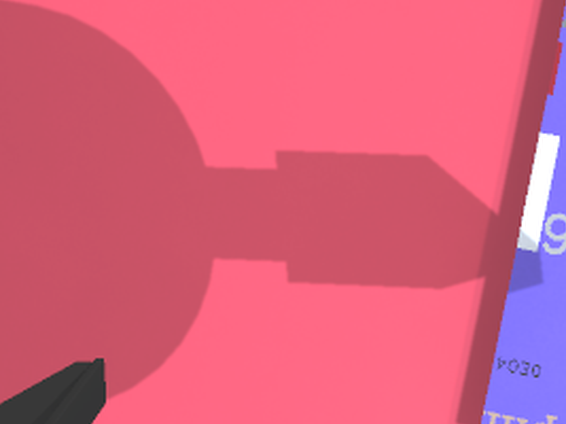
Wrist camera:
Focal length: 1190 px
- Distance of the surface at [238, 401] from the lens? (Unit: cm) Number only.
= 22.6
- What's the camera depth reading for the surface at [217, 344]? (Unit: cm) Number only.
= 22.9
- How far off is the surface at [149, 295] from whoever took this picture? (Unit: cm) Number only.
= 23.3
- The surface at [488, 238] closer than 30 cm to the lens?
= yes
